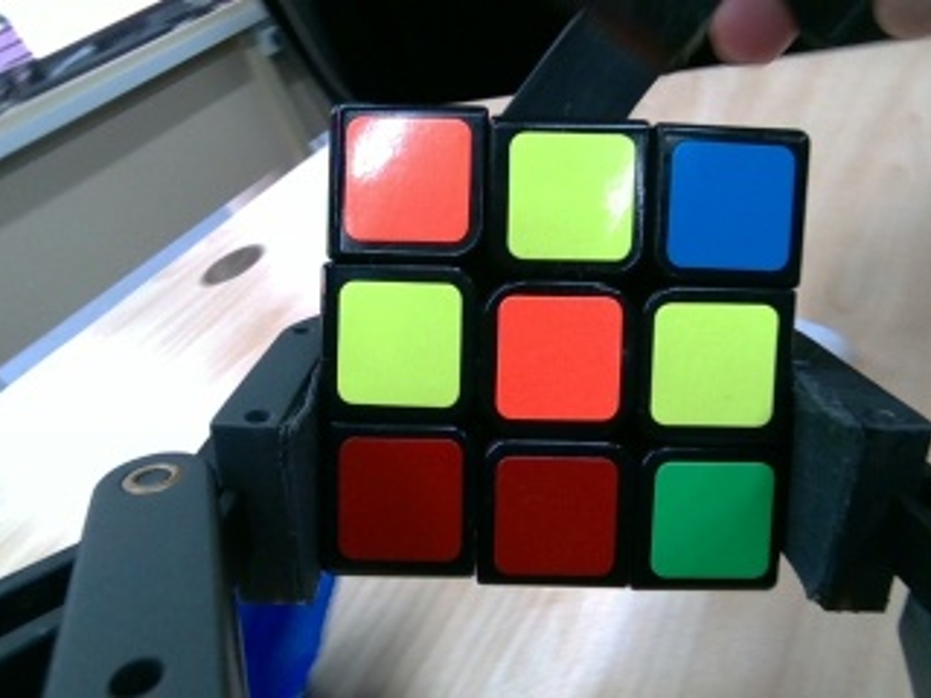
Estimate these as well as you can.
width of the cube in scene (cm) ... 1.6
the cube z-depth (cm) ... 7.9
